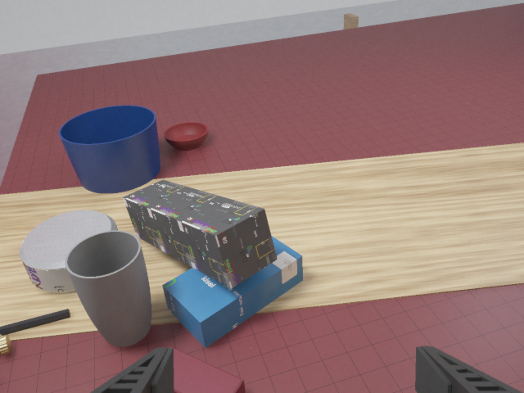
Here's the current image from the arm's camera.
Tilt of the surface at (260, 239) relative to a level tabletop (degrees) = 75 deg
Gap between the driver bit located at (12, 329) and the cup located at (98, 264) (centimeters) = 3.3 centimeters
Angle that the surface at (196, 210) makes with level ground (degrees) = 15 deg
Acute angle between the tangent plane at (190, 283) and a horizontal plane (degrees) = 0 deg
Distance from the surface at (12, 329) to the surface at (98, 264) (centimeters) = 9.1 centimeters
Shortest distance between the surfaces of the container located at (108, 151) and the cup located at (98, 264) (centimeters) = 18.2 centimeters
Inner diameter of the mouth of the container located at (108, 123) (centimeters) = 10.7 centimeters
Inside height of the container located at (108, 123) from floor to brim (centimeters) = 6.2 centimeters
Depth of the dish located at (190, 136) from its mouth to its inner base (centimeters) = 1.5 centimeters
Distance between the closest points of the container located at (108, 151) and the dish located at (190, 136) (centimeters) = 2.2 centimeters
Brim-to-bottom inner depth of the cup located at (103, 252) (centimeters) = 6.9 centimeters
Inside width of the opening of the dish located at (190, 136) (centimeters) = 5.6 centimeters
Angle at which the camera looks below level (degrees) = 33 deg
